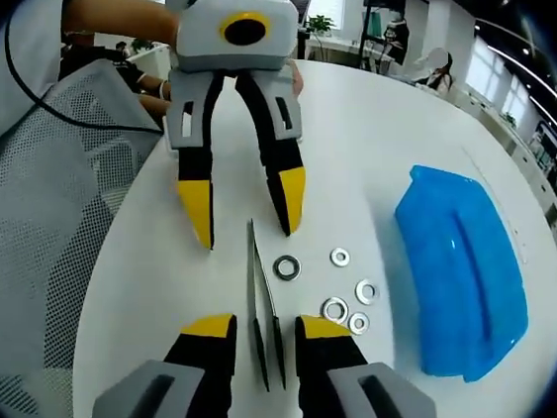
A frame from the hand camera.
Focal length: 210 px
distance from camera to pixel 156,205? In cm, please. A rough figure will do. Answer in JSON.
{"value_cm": 17}
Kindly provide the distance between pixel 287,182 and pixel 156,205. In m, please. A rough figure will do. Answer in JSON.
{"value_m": 0.12}
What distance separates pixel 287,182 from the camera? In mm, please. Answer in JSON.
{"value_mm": 144}
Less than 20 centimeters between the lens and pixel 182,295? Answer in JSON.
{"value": true}
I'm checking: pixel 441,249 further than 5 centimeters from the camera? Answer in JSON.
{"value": true}
